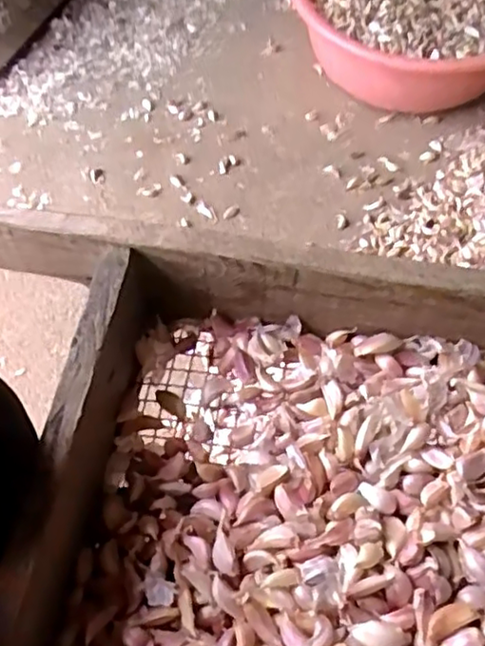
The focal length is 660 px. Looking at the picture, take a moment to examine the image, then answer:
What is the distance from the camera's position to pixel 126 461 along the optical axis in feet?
1.248

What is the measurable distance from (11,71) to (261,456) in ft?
2.781

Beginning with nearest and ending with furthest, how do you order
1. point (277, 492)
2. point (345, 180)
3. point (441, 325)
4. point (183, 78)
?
point (277, 492) → point (441, 325) → point (345, 180) → point (183, 78)

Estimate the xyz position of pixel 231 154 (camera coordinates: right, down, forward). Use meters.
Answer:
(-0.016, -0.235, 0.955)

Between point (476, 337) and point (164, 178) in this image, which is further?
point (164, 178)

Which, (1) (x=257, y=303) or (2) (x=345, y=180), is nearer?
(1) (x=257, y=303)

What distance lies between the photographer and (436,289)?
362mm

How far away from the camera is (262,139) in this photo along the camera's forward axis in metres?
0.972

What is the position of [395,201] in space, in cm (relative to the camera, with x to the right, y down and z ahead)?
(20.1, -15.8, 89.1)

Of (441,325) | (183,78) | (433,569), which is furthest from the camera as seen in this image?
(183,78)

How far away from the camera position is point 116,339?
37.2 centimetres

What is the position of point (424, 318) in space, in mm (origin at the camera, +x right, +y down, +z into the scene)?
(108, -2, 393)

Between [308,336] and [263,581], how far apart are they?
15.8cm

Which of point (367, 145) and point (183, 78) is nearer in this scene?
point (367, 145)

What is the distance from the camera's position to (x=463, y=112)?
97.5 centimetres

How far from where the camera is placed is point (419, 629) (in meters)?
0.309

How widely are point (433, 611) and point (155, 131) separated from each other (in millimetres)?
831

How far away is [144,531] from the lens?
1.162ft

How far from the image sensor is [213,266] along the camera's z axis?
1.297ft

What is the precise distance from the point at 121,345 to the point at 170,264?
5.6cm

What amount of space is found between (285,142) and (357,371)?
636 millimetres

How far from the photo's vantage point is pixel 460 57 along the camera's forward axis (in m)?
0.884

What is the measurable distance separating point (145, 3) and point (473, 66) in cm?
55.7
